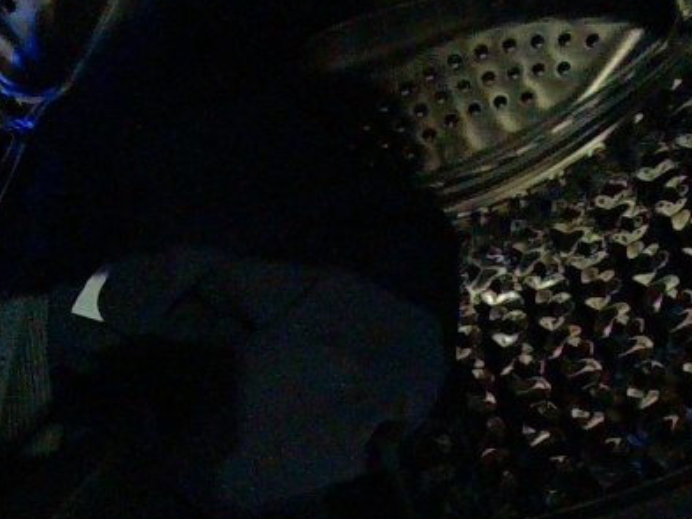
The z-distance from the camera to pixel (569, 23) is 47.1cm.
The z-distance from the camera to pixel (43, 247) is 36.4cm.
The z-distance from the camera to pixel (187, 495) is 23.9cm.
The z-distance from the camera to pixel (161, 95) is 44.3cm.
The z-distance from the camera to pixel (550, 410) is 36.5cm.
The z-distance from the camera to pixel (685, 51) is 46.9cm.
